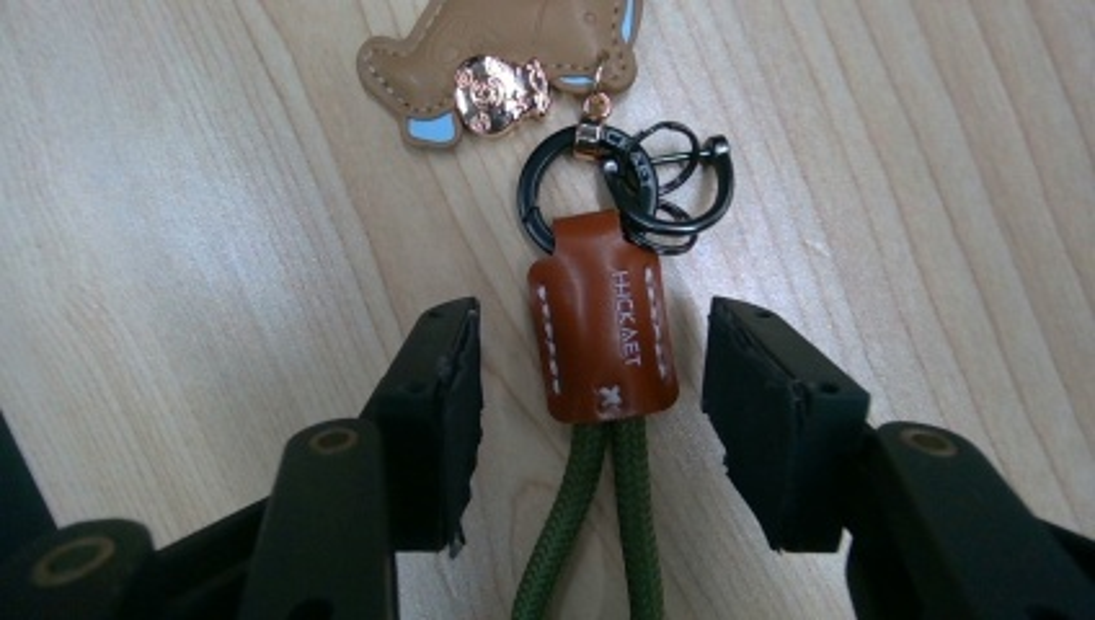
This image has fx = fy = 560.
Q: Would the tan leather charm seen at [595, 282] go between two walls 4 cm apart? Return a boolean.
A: True
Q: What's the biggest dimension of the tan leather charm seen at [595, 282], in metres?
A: Around 0.039 m
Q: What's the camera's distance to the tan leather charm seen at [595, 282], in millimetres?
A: Around 105 mm
